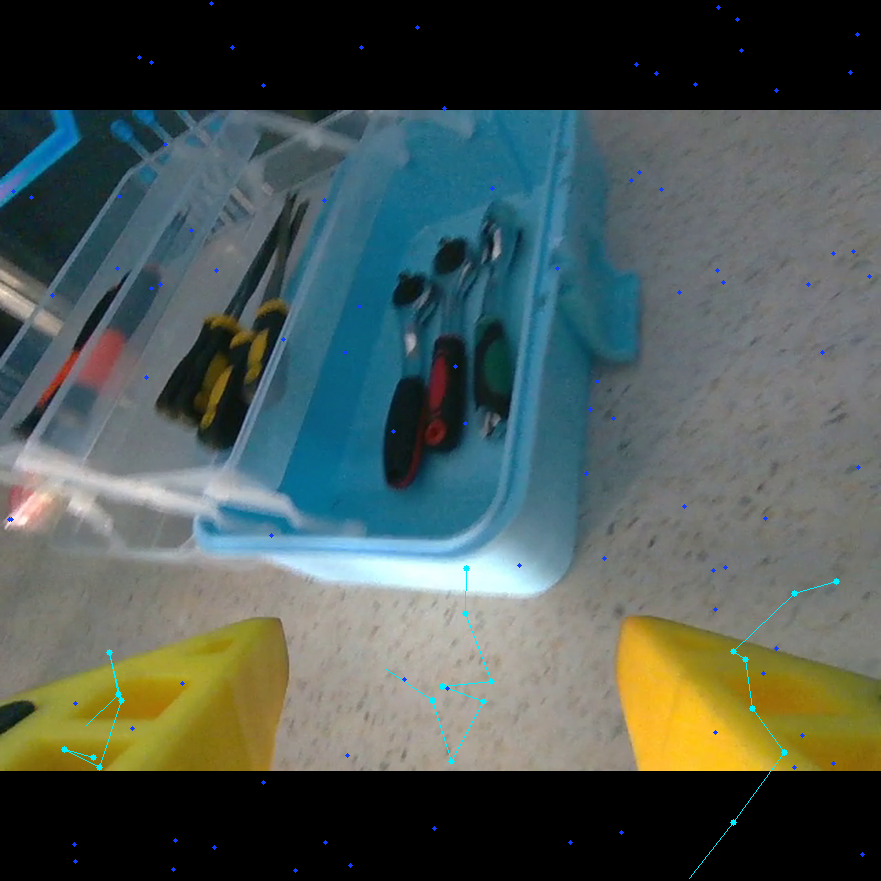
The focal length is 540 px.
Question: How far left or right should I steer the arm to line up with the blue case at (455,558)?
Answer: 2 mm to the right

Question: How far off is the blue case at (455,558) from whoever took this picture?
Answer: 156 mm

